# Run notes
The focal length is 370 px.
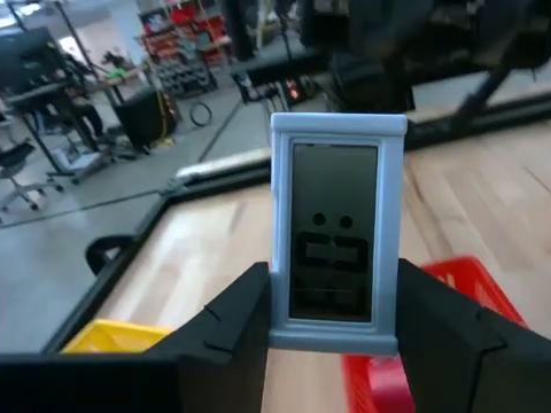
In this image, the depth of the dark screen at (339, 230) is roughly 9 centimeters.
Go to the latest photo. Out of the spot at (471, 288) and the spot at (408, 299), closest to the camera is the spot at (408, 299).
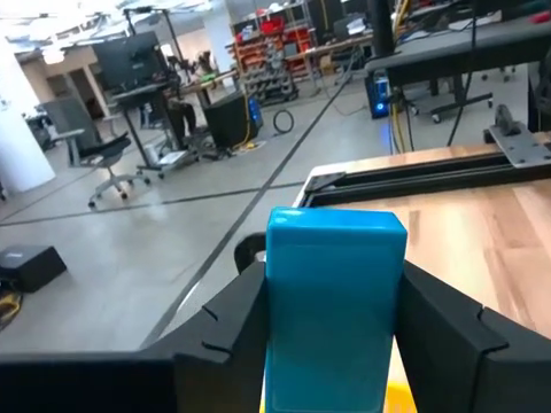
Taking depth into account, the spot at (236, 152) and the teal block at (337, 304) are 427 centimeters apart.
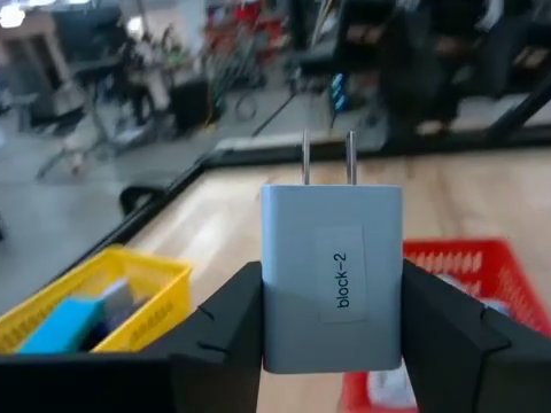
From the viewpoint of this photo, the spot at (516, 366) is 5 centimeters away.
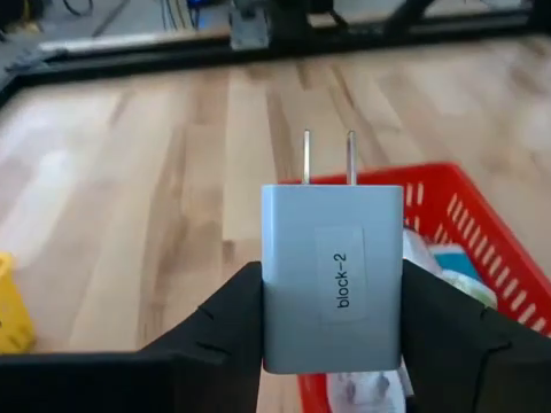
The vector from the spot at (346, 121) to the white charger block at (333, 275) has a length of 31 centimeters.
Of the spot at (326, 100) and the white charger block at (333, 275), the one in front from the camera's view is the white charger block at (333, 275).
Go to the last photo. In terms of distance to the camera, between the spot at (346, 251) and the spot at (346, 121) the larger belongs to the spot at (346, 121).
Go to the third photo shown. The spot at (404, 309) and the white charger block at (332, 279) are 2 centimeters apart.
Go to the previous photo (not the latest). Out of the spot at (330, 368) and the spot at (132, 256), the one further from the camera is the spot at (132, 256).
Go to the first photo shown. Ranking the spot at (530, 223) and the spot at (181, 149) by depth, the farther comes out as the spot at (181, 149).
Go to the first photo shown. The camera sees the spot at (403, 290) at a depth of 9 centimeters.
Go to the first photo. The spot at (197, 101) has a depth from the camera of 542 centimeters.
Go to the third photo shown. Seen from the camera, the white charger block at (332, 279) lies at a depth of 8 centimeters.
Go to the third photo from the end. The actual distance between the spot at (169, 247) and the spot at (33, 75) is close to 432 centimeters.
